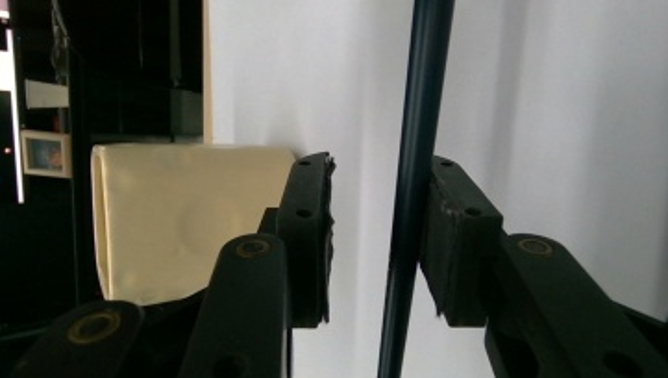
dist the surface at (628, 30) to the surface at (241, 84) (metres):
0.281
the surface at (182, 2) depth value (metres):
1.161
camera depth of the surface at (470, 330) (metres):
0.157
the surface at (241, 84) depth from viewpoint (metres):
0.336
